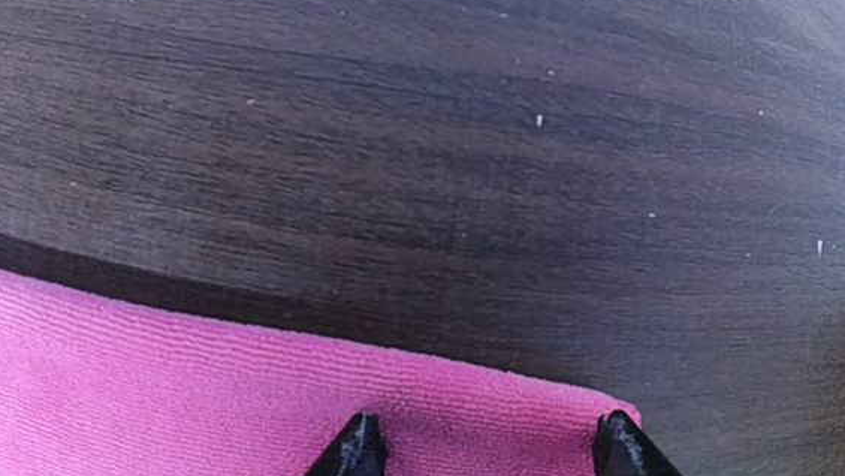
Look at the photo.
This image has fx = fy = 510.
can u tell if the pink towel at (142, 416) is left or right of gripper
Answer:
left
